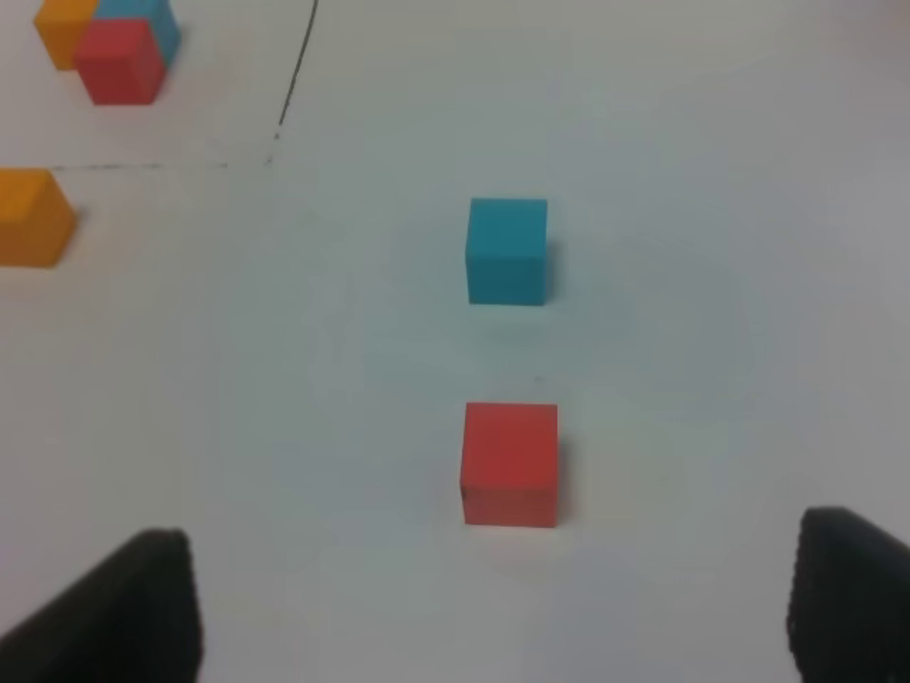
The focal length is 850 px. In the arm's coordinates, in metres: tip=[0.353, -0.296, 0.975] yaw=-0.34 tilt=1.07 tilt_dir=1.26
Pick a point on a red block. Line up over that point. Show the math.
Red block: at (511, 461)
Going straight down, the gripper lands: below the picture
Gap right in the picture ≈ 0.010 m
Gap up in the picture ≈ 0.134 m
Picture right, in the arm's axes = (cos(yaw), sin(yaw)) = (cos(-0.34), sin(-0.34)) = (0.943, -0.333)
Picture up, in the arm's axes = (-sin(yaw), cos(yaw)) = (0.333, 0.943)
Move = gap right × picture right + gap up × picture up = 0.010 × (0.943, -0.333) + 0.134 × (0.333, 0.943) = (0.054, 0.123) m
New position = tip + move = (0.353, -0.296) + (0.054, 0.123) = (0.407, -0.173) m
Length of the move = √(0.054² + 0.123²) = 0.134 m
Lined up before moving (within 0.02 m)? 0.134 ≥ 0.02, so no
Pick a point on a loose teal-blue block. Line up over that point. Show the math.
Loose teal-blue block: at (508, 252)
Going straight down, the gripper lands: below the picture
Gap right in the picture ≈ 0.014 m
Gap up in the picture ≈ 0.253 m
Picture right, in the arm's axes = (cos(yaw), sin(yaw)) = (cos(-0.34), sin(-0.34)) = (0.943, -0.333)
Picture up, in the arm's axes = (-sin(yaw), cos(yaw)) = (0.333, 0.943)
Move = gap right × picture right + gap up × picture up = 0.014 × (0.943, -0.333) + 0.253 × (0.333, 0.943) = (0.097, 0.234) m
New position = tip + move = (0.353, -0.296) + (0.097, 0.234) = (0.450, -0.062) m
Length of the move = √(0.097² + 0.234²) = 0.253 m
Lined up before moving (within 0.02 m)? 0.253 ≥ 0.02, so no
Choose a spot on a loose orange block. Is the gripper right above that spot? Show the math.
Loose orange block: at (29, 216)
Going straight down, the gripper lands: below the picture
Gap right in the picture ≈ -0.245 m
Gap up in the picture ≈ 0.299 m
Picture right, in the arm's axes = (cos(yaw), sin(yaw)) = (cos(-0.34), sin(-0.34)) = (0.943, -0.333)
Picture up, in the arm's axes = (-sin(yaw), cos(yaw)) = (0.333, 0.943)
Move = gap right × picture right + gap up × picture up = -0.245 × (0.943, -0.333) + 0.299 × (0.333, 0.943) = (-0.131, 0.364) m
New position = tip + move = (0.353, -0.296) + (-0.131, 0.364) = (0.222, 0.068) m
Length of the move = √((-0.131)² + 0.364²) = 0.387 m
Lined up (within 0.02 m)? 0.387 ≥ 0.02, so no
